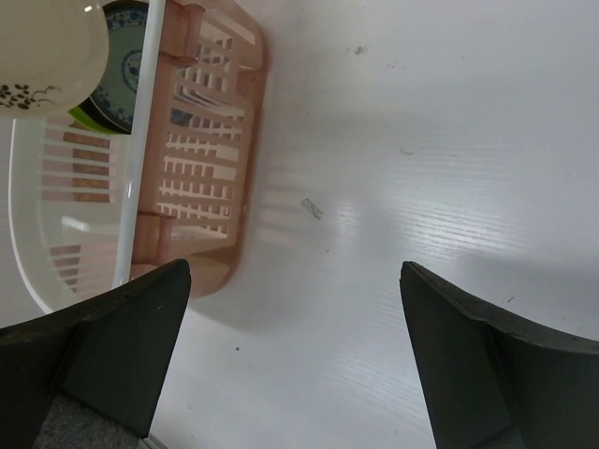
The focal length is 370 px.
Along the approach axis only, how far from the fingertips to the pale pink dish rack seen at column 127, row 205? Use millimeters. Answer in JSON.
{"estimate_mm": 124}
The gripper must shift which way to line up with the pale pink dish rack seen at column 127, row 205, left or right? Answer in JSON.
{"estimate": "left"}
